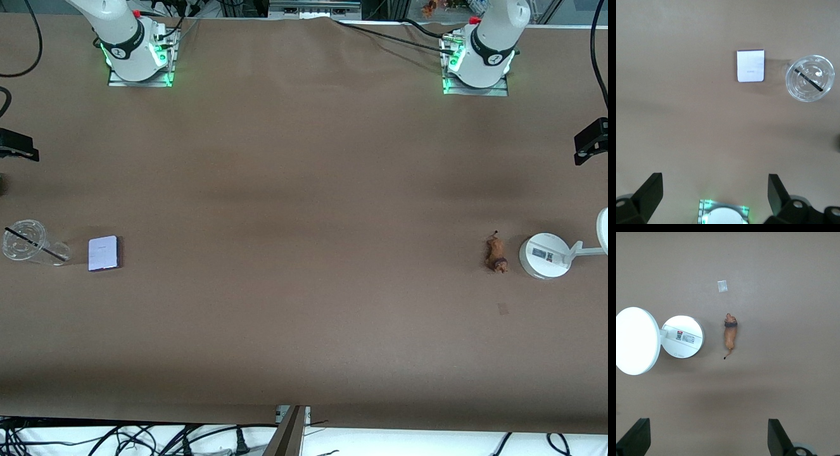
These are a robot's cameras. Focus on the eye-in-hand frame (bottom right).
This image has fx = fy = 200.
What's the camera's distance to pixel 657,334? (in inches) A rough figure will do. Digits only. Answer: 13
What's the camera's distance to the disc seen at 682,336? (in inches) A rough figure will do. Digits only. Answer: 22
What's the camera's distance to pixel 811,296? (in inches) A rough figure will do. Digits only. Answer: 22
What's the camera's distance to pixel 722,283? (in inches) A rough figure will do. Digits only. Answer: 22
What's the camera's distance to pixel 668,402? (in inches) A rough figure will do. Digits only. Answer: 24
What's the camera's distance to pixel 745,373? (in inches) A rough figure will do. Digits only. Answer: 23
